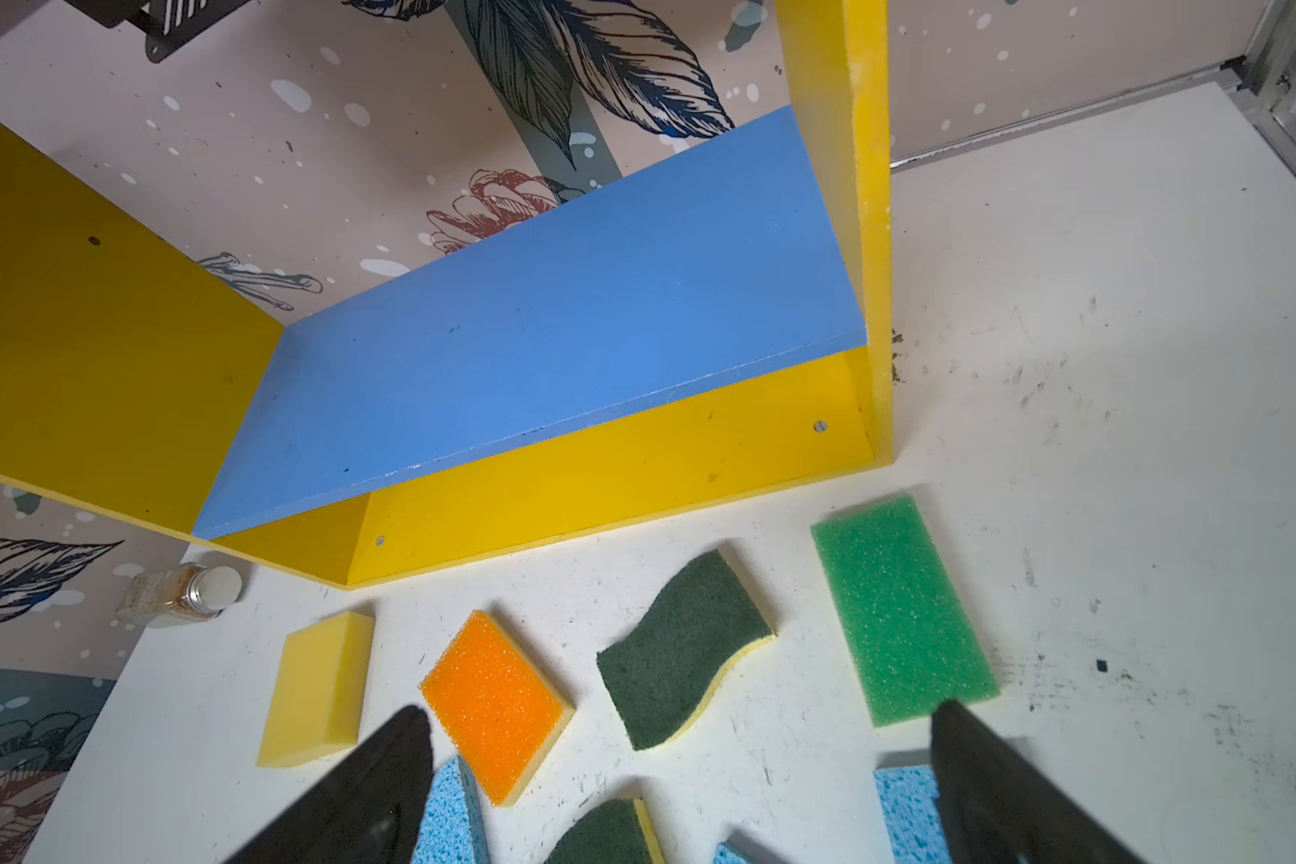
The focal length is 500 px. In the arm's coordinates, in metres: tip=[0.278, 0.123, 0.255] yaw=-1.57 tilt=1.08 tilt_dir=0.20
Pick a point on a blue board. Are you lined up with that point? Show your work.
Blue board: pixel (675, 287)
Where the gripper would land, going straight down: (822, 769)
Offset right in the image ≈ -0.035 m
Offset up in the image ≈ 0.231 m
Image right, in the arm's axes = (cos(yaw), sin(yaw)) = (cos(-1.57), sin(-1.57)) = (0.001, -1.000)
Image up, in the arm's axes = (-sin(yaw), cos(yaw)) = (1.000, 0.001)
Move = offset right · image right + offset up · image up = -0.035 · (0.001, -1.000) + 0.231 · (1.000, 0.001) = (0.231, 0.035) m
New position = tip + move = (0.278, 0.123) + (0.231, 0.035) = (0.509, 0.158) m
Distance to move = √(0.231² + 0.035²) = 0.234 m
Lined up (within 0.02 m)? 0.234 ≥ 0.02, so no
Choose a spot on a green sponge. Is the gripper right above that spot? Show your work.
Green sponge: pixel (913, 644)
Where the gripper would land, going straight down: (822, 769)
Offset right in the image ≈ 0.062 m
Offset up in the image ≈ 0.056 m
Image right, in the arm's axes = (cos(yaw), sin(yaw)) = (cos(-1.57), sin(-1.57)) = (0.001, -1.000)
Image up, in the arm's axes = (-sin(yaw), cos(yaw)) = (1.000, 0.001)
Move = offset right · image right + offset up · image up = 0.062 · (0.001, -1.000) + 0.056 · (1.000, 0.001) = (0.056, -0.062) m
New position = tip + move = (0.278, 0.123) + (0.056, -0.062) = (0.334, 0.061) m
Distance to move = √(0.056² + (-0.062)²) = 0.084 m
Lined up (within 0.02 m)? 0.084 ≥ 0.02, so no
